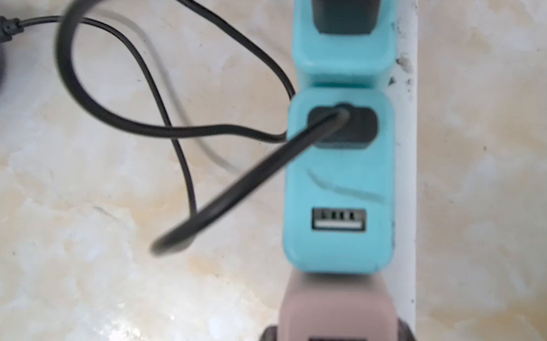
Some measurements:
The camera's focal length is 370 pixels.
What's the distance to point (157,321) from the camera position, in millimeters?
164 mm.
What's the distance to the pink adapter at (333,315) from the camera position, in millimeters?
81 mm.
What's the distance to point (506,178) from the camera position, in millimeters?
143 mm.
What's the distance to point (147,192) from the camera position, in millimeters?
168 mm.
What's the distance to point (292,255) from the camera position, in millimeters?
86 mm.
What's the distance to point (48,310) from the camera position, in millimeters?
171 mm.
